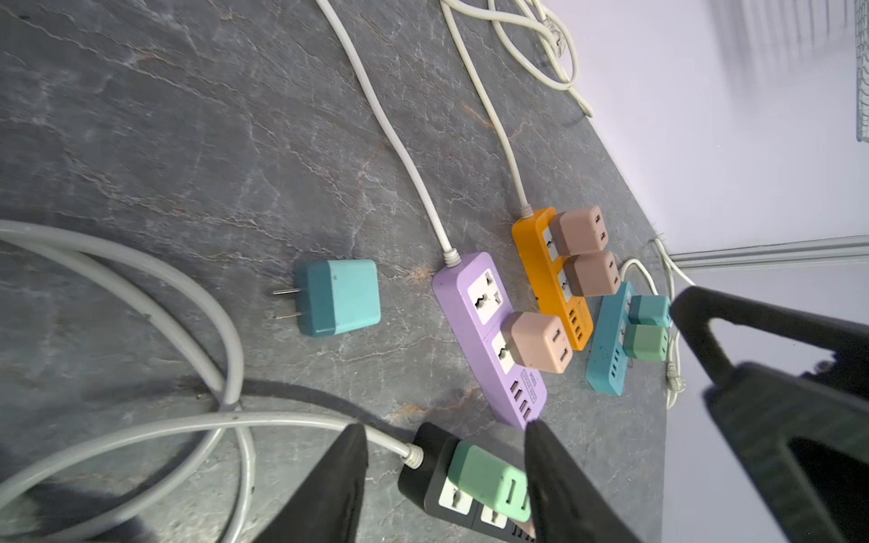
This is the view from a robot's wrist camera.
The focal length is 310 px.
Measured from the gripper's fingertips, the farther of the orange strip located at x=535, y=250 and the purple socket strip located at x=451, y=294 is the orange strip.
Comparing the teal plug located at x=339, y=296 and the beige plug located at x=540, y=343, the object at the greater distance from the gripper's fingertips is the beige plug.
